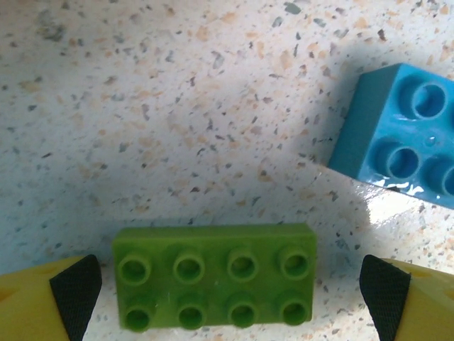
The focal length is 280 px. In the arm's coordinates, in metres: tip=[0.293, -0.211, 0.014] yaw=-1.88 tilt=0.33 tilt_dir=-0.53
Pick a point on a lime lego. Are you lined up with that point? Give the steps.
Lime lego: pixel (213, 285)
Spot straight below the gripper: (230, 271)
Gap right in the image ~ -0.006 m
Gap up in the image ~ -0.001 m
Image right, in the arm's axes = (cos(yaw), sin(yaw)) = (cos(-1.88), sin(-1.88)) = (-0.304, -0.953)
Image up, in the arm's axes = (-sin(yaw), cos(yaw)) = (0.953, -0.304)
Move = gap right * image right + gap up * image up = -0.006 * (-0.304, -0.953) + (-0.001) * (0.953, -0.304) = (0.001, 0.006) m
Target = tip + move = (0.293, -0.211) + (0.001, 0.006) = (0.294, -0.205) m
Distance to move = sqrt(0.001**2 + 0.006**2) = 0.006 m
Lined up (within 0.02 m)? 0.006 < 0.02, so yes
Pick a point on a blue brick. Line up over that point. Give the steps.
Blue brick: pixel (398, 135)
Spot straight below the gripper: (230, 271)
Gap right in the image ~ 0.043 m
Gap up in the image ~ 0.045 m
Image right, in the arm's axes = (cos(yaw), sin(yaw)) = (cos(-1.88), sin(-1.88)) = (-0.304, -0.953)
Image up, in the arm's axes = (-sin(yaw), cos(yaw)) = (0.953, -0.304)
Move = gap right * image right + gap up * image up = 0.043 * (-0.304, -0.953) + 0.045 * (0.953, -0.304) = (0.030, -0.055) m
Target = tip + move = (0.293, -0.211) + (0.030, -0.055) = (0.323, -0.266) m
Distance to move = sqrt(0.030**2 + (-0.055)**2) = 0.063 m
Lined up already (within 0.02 m)? 0.063 >= 0.02, so no
